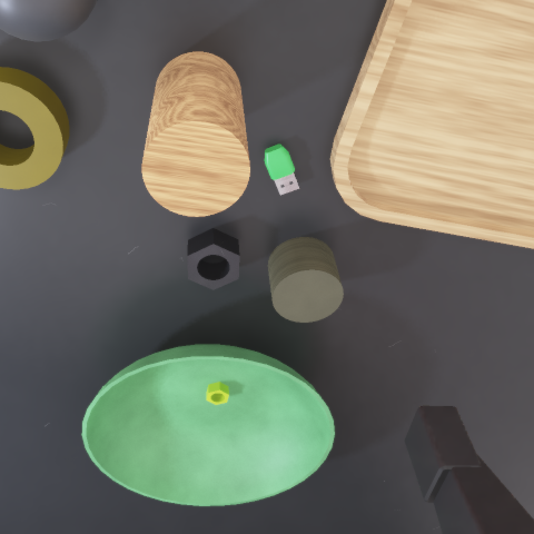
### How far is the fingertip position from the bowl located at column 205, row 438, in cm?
38.1 centimetres

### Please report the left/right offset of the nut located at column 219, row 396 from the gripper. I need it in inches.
0.8 inches right

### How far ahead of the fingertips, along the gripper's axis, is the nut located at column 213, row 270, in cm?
21.2 centimetres

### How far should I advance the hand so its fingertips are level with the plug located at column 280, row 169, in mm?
211 millimetres

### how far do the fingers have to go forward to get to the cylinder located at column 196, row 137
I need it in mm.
138 millimetres

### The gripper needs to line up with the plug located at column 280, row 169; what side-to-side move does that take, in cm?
5.1 centimetres right

